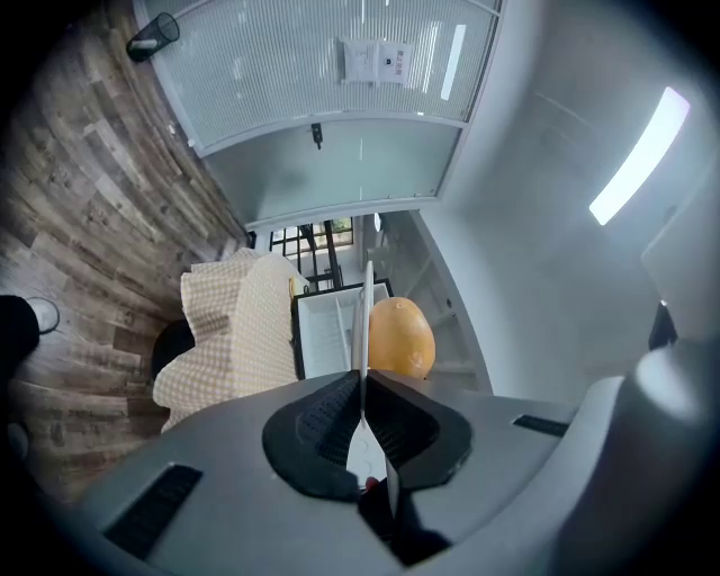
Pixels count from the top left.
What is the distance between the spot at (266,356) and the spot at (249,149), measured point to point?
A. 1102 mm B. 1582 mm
B.
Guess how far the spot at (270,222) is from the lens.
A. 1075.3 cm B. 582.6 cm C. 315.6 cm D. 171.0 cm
D.
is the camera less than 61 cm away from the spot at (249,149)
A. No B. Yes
A.
